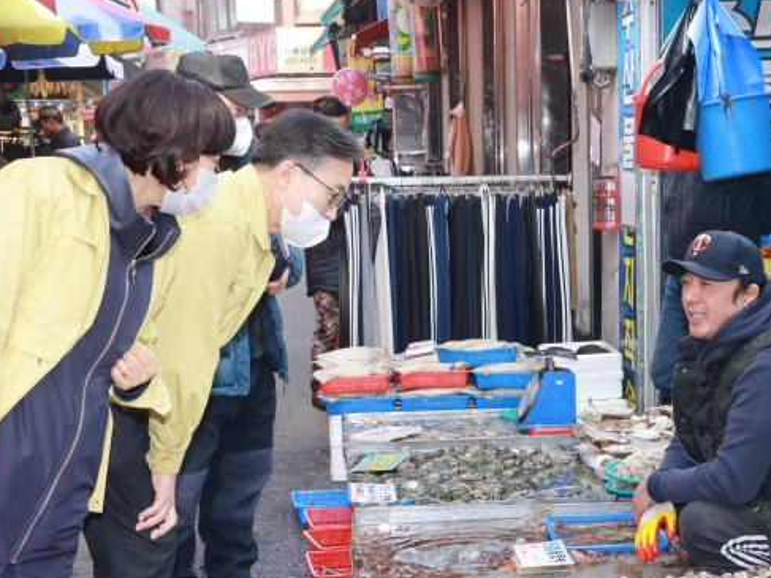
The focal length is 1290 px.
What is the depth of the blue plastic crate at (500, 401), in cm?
775.0
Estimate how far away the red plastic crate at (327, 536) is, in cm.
646.5
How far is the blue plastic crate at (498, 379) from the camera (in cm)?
793.4
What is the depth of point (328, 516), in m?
6.609
